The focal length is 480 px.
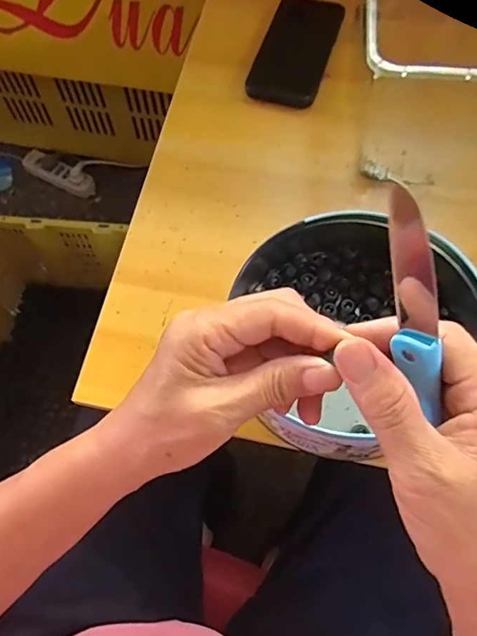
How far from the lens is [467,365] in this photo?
21.1 centimetres

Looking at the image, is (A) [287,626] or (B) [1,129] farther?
(B) [1,129]

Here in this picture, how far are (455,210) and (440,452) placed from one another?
359 mm

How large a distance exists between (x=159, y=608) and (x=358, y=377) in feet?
1.193

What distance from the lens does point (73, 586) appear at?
0.431m

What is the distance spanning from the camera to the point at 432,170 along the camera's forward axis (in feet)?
1.648

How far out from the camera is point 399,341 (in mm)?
221

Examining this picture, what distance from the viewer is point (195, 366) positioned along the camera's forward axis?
0.751ft

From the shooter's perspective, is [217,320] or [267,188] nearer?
[217,320]

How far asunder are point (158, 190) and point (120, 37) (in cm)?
43.4

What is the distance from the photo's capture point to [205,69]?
562 mm

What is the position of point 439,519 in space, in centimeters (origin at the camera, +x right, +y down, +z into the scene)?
(8.1, 8.1, 19.4)

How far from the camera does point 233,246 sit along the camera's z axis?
18.82 inches

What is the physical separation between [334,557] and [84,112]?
3.241ft

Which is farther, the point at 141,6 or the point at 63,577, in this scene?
the point at 141,6

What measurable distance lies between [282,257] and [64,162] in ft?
2.927

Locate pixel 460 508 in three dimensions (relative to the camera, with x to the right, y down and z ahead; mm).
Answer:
(88, 76, 191)

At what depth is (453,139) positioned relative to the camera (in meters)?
0.511

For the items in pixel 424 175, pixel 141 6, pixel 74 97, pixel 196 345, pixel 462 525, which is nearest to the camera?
pixel 462 525

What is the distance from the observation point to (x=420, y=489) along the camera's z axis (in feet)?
0.640

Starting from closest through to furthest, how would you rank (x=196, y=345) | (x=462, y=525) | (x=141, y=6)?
(x=462, y=525) < (x=196, y=345) < (x=141, y=6)

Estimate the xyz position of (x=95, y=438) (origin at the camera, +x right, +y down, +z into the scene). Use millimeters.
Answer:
(-77, 65, 252)

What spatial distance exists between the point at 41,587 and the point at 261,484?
50.8cm
